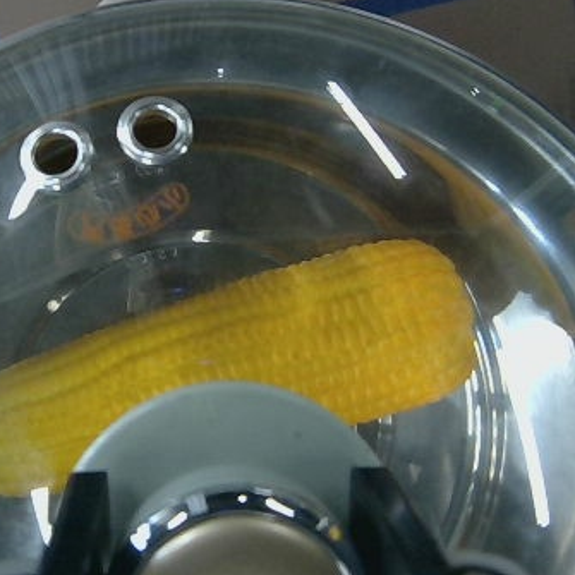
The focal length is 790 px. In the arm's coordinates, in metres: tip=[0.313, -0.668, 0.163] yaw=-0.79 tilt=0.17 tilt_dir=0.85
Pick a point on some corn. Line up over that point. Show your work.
Corn: pixel (361, 330)
Going straight down, the gripper lands at: (228, 512)
Offset right in the picture ≈ 0.040 m
Offset up in the picture ≈ 0.032 m
Picture right, in the arm's axes = (cos(yaw), sin(yaw)) = (cos(-0.79), sin(-0.79)) = (0.704, -0.710)
Picture up, in the arm's axes = (-sin(yaw), cos(yaw)) = (0.710, 0.704)
Move = offset right * picture right + offset up * picture up = 0.040 * (0.704, -0.710) + 0.032 * (0.710, 0.704) = (0.051, -0.006) m
Goal = tip + move = (0.313, -0.668) + (0.051, -0.006) = (0.364, -0.674) m
Distance to move = sqrt(0.051^2 + (-0.006)^2) = 0.051 m
Lined up already (within 0.02 m)? 0.051 >= 0.02, so no
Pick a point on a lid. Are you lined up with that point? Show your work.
Lid: pixel (30, 138)
Going straight down, the gripper lands at: (228, 512)
Offset right in the picture ≈ -0.047 m
Offset up in the picture ≈ 0.083 m
Picture right, in the arm's axes = (cos(yaw), sin(yaw)) = (cos(-0.79), sin(-0.79)) = (0.704, -0.710)
Picture up, in the arm's axes = (-sin(yaw), cos(yaw)) = (0.710, 0.704)
Move = offset right * picture right + offset up * picture up = -0.047 * (0.704, -0.710) + 0.083 * (0.710, 0.704) = (0.026, 0.092) m
Goal = tip + move = (0.313, -0.668) + (0.026, 0.092) = (0.339, -0.576) m
Distance to move = sqrt(0.026^2 + 0.092^2) = 0.096 m
Lined up (within 0.02 m)? 0.096 >= 0.02, so no
